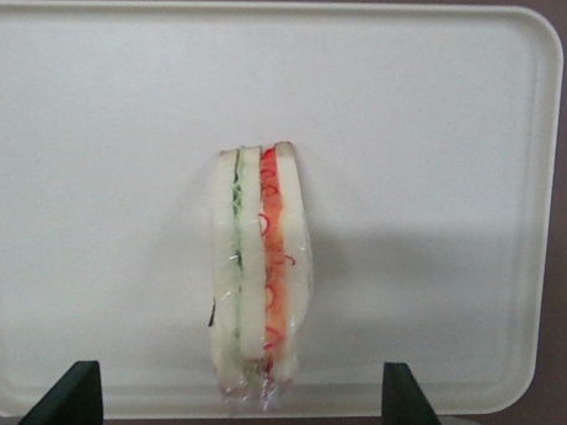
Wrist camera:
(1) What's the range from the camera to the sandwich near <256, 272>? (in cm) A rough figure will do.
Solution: 24 cm.
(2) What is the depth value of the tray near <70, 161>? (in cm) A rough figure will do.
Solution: 30 cm.
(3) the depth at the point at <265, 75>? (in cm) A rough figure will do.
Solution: 29 cm.
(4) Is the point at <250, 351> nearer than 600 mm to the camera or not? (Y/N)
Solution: Y.
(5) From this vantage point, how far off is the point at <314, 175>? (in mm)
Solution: 302 mm.
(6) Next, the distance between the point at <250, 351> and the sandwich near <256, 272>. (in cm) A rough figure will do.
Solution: 4 cm.
